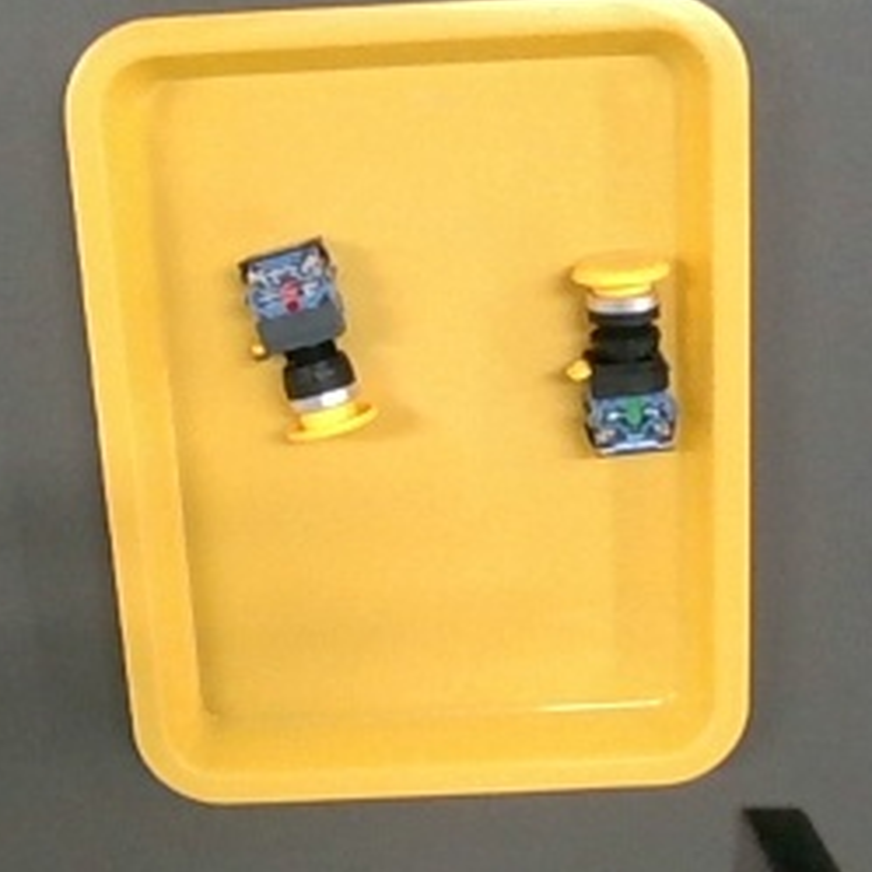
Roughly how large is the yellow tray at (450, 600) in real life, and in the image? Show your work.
Actual size ≈ 33.3 cm
Opposite edges: (403, 4), (439, 791)
Size in the image = √((439 - 403)² + (791 - 4)²) = 788 px
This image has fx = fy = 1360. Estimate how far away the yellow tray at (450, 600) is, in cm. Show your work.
Depth = focal length · actual size / size in the image = 1360 · 33.3 / 788 = 57.5 cm
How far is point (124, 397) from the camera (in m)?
0.55
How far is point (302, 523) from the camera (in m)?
0.59
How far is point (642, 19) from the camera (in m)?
0.52
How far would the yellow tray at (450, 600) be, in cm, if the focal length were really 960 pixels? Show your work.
Depth = focal length · actual size / size in the image = 960 · 33.3 / 788 = 40.6 cm
